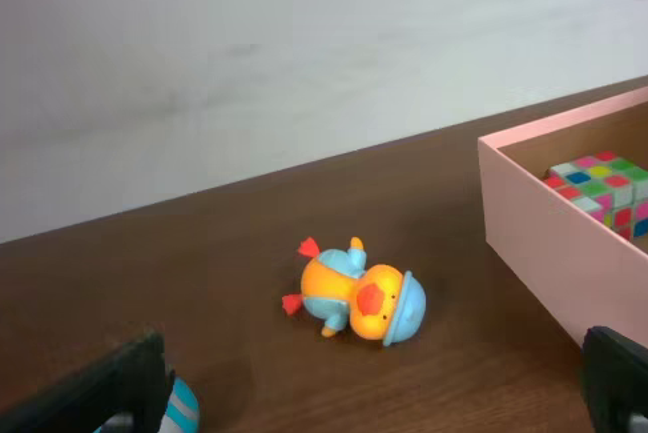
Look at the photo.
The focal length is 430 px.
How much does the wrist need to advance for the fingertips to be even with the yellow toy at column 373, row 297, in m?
0.162
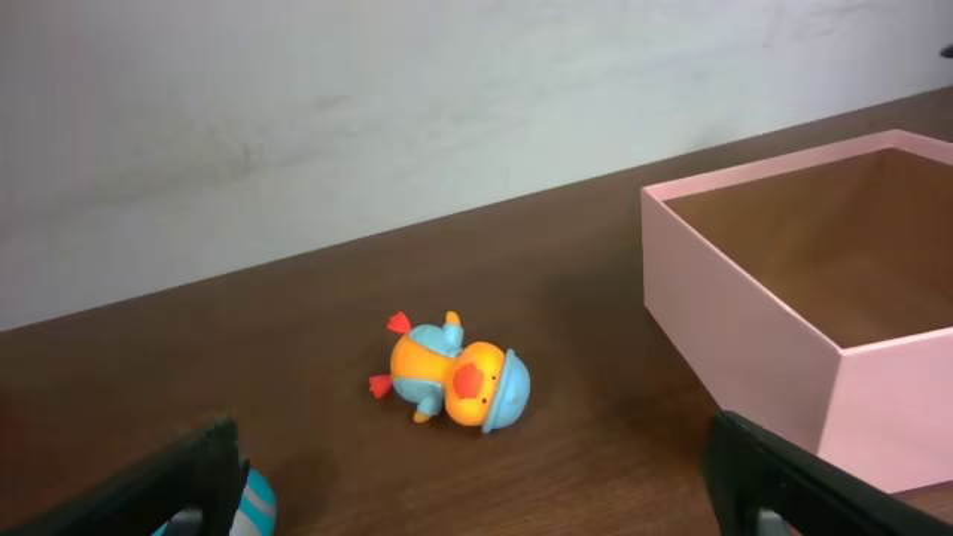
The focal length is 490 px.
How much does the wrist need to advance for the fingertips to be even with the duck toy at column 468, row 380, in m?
0.161
